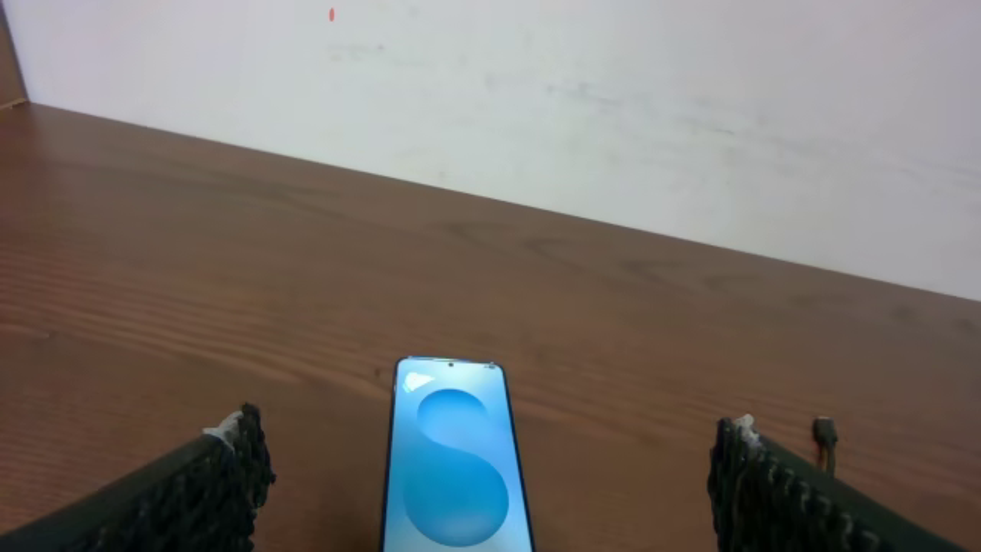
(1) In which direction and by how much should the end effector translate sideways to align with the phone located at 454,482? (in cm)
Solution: 2.1 centimetres to the left
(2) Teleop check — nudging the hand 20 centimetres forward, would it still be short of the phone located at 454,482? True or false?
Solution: False
